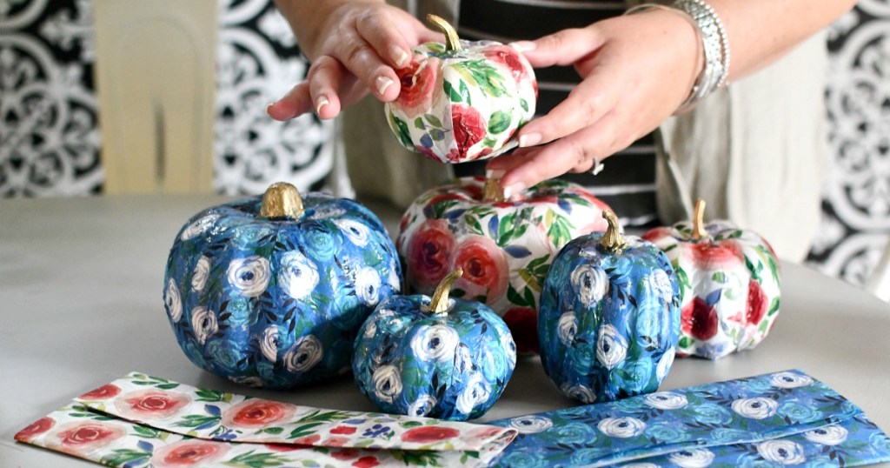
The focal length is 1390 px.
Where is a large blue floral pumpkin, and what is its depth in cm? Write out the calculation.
Location: (278, 285)
Endpoints: (171, 321), (394, 248)
Apparent size = sqrt((394 - 171)^2 + (321 - 248)^2) = 235 px
Physical size: about 13.5 cm
Depth = focal length * physical size / apparent size = 1390 * 13.5 / 235 = 79.9 cm
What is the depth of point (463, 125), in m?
0.81
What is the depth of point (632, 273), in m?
0.78
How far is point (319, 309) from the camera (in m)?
0.80
